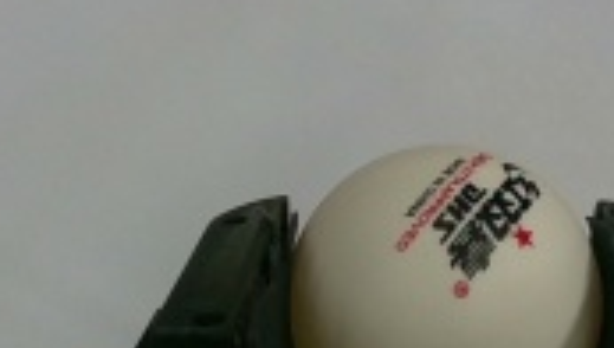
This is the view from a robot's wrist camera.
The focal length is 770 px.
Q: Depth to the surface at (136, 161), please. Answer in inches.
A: approx. 12.7 inches
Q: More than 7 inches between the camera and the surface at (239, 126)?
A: yep
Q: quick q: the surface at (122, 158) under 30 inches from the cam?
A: yep
